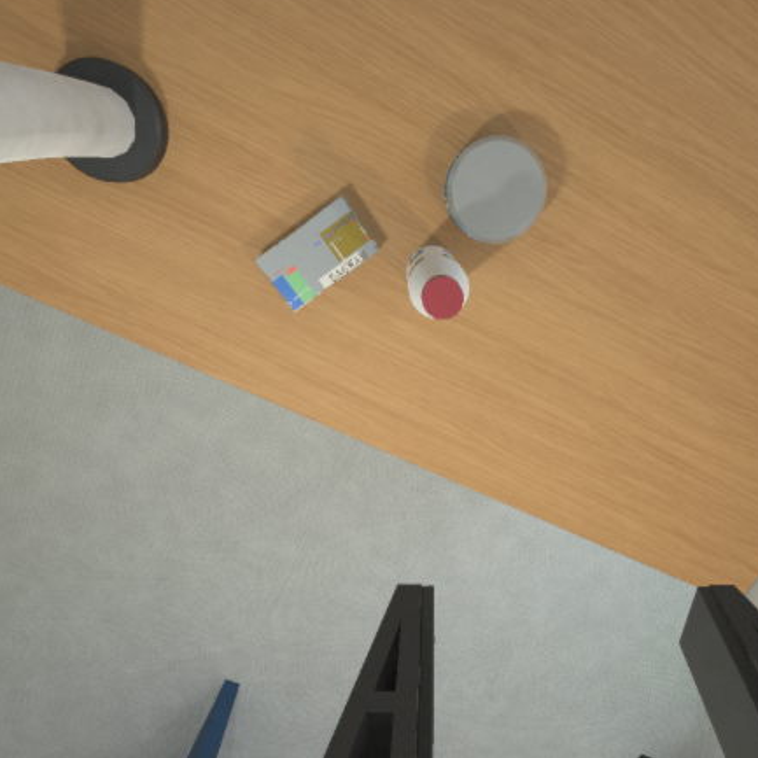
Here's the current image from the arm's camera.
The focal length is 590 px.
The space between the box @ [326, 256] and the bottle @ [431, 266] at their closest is 2.9cm.
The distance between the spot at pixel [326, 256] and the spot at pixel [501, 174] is 16.5cm.
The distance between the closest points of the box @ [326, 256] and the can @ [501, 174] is 7.0cm.
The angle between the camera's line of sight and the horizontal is 72 deg.
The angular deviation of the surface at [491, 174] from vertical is 90 deg.
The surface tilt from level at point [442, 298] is 0 deg.
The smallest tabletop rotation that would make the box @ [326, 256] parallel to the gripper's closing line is 34 deg.
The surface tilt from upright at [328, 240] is 90 deg.
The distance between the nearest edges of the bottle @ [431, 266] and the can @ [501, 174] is 2.1cm.
